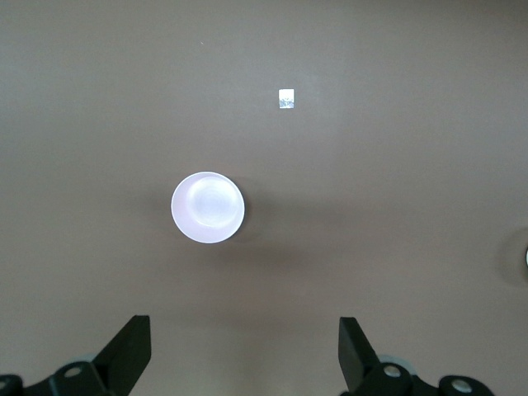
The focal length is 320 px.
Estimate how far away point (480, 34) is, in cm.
50.8
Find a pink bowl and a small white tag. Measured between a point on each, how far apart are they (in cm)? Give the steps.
Pink bowl: pixel (207, 207), depth ≈ 57.2 cm
Small white tag: pixel (285, 99), depth ≈ 53.3 cm
Offset across the image ≈ 22.7 cm
Depth offset = 57.2 − 53.3 = 3.9 cm
Straight-line distance = √(offset across the image² + depth offset²) = √(22.7² + 3.9²) = 23.0 cm
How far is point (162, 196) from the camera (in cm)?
56.9
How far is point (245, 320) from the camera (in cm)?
61.6
